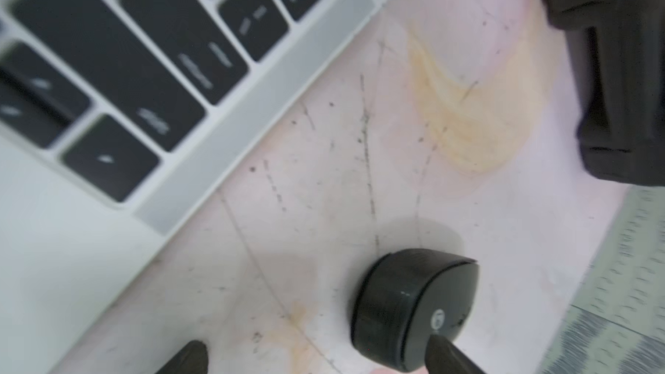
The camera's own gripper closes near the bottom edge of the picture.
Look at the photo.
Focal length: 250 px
Operator: Figure out the three-component gripper-frame offset to the slim silver laptop at (33, 231). No need to be exact.
Robot: Left: 3 inches / up: 2 inches / back: 0 inches
Operator: Checking alignment with the tiny black wireless mouse receiver at (396, 307): does the arm go left or right?
Robot: Right
